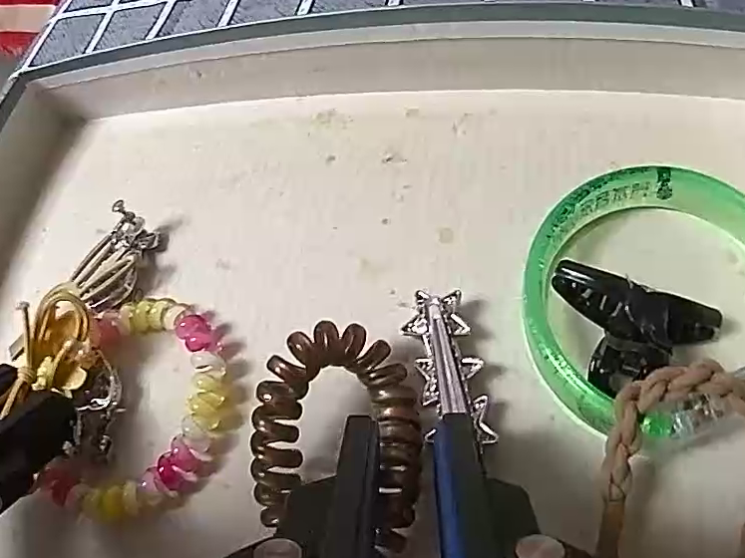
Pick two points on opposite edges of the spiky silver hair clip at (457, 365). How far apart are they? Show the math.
True span ≈ 1.5 cm
Opposite edges: (422, 376), (482, 359)
Apparent span = √((482 - 422)² + (376 - 359)²) = 62 px
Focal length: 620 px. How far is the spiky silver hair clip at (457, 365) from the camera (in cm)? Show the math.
Depth = focal length × true span / apparent span = 620 × 1.5 / 62 = 15.0 cm
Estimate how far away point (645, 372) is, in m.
0.124
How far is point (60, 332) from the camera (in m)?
0.162
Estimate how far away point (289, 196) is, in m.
0.187
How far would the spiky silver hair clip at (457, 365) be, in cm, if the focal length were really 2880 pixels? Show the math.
Depth = focal length × true span / apparent span = 2880 × 1.5 / 62 = 69.7 cm
